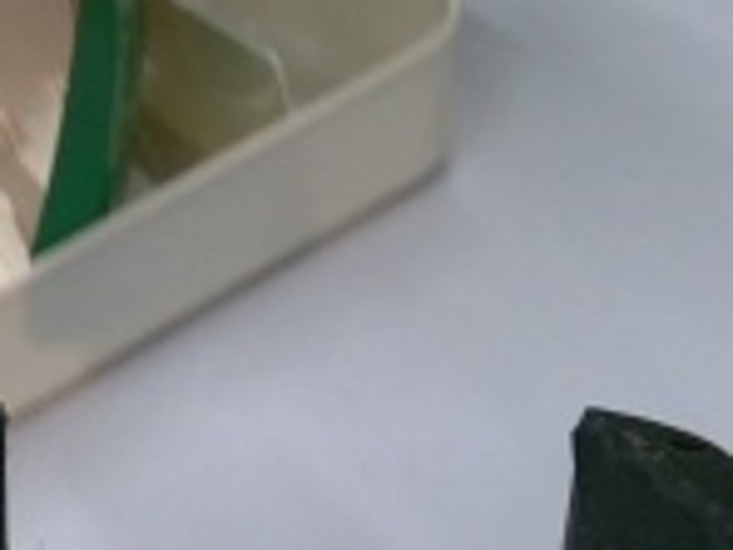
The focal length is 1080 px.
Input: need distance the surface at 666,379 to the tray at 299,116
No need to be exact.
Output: Roughly 111 millimeters.
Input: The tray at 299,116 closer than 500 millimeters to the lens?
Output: Yes.
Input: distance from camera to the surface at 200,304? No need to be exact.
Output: Roughly 305 millimeters.
